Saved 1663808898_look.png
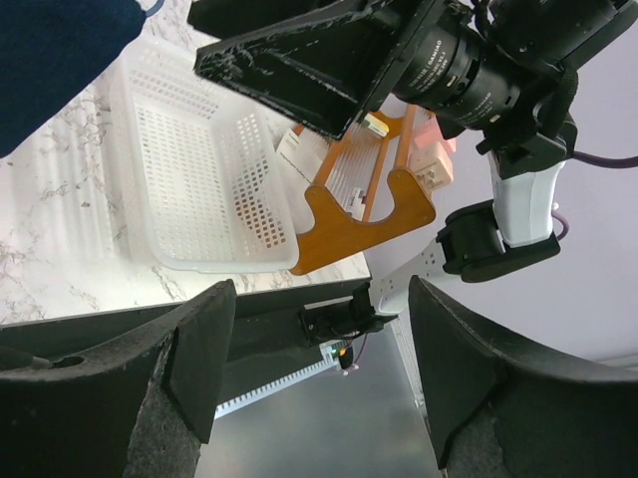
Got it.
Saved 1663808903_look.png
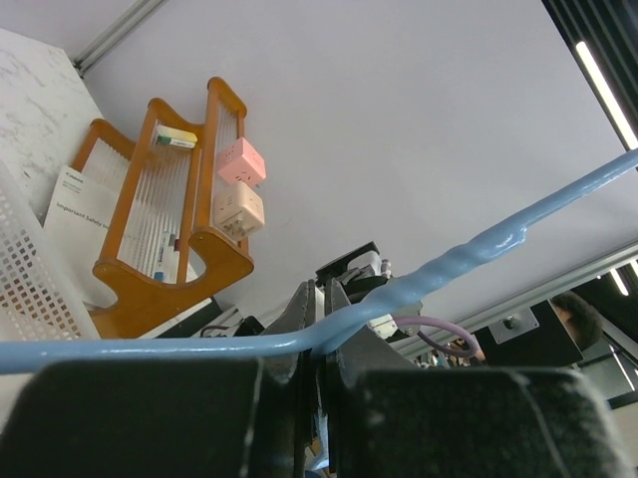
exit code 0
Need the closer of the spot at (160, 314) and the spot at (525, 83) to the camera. The spot at (160, 314).
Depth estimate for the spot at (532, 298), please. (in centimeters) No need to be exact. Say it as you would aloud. Eighty-three centimetres.
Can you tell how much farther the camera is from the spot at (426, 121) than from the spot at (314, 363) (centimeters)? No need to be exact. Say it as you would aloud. Seventy-five centimetres.
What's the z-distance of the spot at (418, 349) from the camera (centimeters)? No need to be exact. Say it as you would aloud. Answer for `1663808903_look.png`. Ninety centimetres.
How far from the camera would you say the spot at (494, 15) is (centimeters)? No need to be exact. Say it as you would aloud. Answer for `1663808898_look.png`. Twenty-three centimetres.
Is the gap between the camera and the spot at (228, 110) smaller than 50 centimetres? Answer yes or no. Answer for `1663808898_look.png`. No.
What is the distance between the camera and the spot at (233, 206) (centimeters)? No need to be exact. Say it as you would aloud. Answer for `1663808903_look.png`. Fifty-four centimetres.
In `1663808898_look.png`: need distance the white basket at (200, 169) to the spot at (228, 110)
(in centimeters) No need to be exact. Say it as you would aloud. Thirteen centimetres.
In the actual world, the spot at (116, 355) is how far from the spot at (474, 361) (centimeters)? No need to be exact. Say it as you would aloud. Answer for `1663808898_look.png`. Eight centimetres.
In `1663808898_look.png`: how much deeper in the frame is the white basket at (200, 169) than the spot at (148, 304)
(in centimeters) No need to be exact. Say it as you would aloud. Sixteen centimetres.
